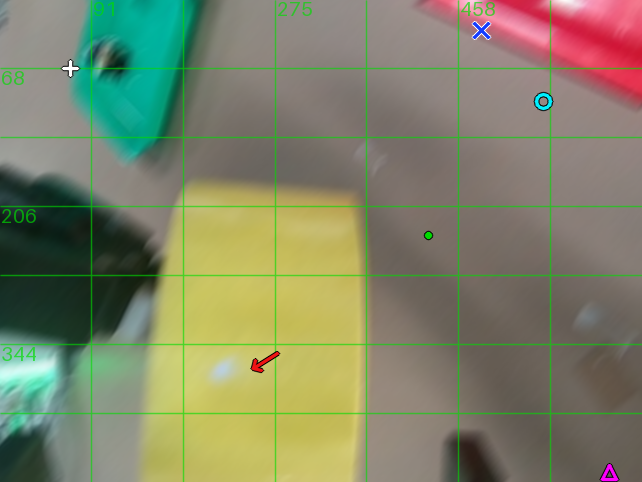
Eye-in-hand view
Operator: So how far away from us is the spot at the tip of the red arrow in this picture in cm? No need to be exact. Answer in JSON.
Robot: {"result_cm": 15}
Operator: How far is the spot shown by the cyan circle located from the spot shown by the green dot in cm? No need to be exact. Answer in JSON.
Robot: {"result_cm": 12}
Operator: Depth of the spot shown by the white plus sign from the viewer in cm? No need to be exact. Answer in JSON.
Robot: {"result_cm": 102}
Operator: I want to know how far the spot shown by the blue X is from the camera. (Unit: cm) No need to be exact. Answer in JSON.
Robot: {"result_cm": 42}
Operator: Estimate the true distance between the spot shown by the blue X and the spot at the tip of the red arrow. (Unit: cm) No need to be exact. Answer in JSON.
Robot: {"result_cm": 34}
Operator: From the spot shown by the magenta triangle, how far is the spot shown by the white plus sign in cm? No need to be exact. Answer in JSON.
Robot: {"result_cm": 94}
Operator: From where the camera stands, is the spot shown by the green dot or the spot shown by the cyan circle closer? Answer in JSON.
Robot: {"result": "spot shown by the cyan circle"}
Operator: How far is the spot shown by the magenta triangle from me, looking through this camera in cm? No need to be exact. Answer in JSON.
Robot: {"result_cm": 36}
